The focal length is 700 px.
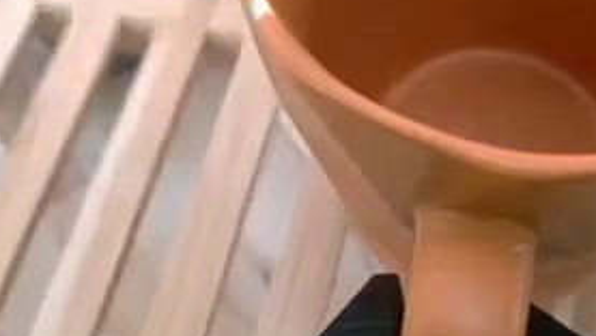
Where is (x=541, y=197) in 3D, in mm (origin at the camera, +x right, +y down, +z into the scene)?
(26, 3, 72)

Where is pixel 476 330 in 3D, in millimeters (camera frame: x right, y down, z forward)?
(20, 18, 76)

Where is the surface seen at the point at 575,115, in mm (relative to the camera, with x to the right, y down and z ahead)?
(58, -11, 141)

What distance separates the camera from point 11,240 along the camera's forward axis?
19.1cm

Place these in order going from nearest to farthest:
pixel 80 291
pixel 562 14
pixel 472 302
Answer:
pixel 472 302, pixel 562 14, pixel 80 291

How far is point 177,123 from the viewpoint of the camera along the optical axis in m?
0.20

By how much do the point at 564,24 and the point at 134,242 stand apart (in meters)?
0.12

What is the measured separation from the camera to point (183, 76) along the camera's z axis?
207 mm

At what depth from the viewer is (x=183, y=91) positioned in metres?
0.20

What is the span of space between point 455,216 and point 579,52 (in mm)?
78

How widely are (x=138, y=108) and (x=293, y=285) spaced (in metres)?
0.07

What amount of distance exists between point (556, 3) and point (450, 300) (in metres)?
0.09

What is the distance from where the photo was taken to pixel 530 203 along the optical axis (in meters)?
0.07

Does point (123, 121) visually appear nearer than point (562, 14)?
No

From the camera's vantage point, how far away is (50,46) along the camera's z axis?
0.739 ft

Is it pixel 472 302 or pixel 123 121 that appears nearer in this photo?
pixel 472 302

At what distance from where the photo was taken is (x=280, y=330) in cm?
16.8

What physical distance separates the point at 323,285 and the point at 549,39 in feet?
0.26

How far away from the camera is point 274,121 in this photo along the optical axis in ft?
0.65

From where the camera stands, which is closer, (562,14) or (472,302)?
(472,302)

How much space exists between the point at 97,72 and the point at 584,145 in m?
0.14

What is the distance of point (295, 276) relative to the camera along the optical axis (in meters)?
0.17

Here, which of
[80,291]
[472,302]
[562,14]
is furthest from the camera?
[80,291]
